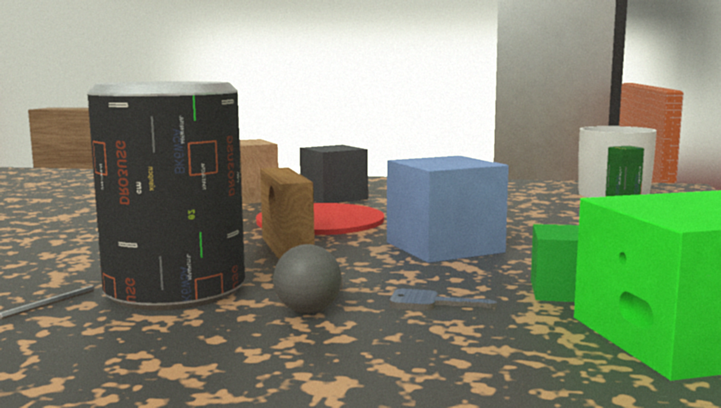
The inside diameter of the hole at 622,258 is 0.5 cm.
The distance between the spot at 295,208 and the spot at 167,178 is 10.9 cm.
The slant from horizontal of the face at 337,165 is 90 deg.
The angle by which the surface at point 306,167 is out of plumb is 0 deg.
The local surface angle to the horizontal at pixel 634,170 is 90 deg.
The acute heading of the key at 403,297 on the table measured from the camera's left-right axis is 12 deg.
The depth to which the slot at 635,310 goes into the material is 0.6 cm.
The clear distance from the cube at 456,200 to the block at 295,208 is 5.7 cm.
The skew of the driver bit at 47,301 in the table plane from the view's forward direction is 34 deg.
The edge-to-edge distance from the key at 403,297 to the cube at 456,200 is 6.4 cm.
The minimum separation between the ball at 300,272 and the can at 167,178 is 2.9 cm.
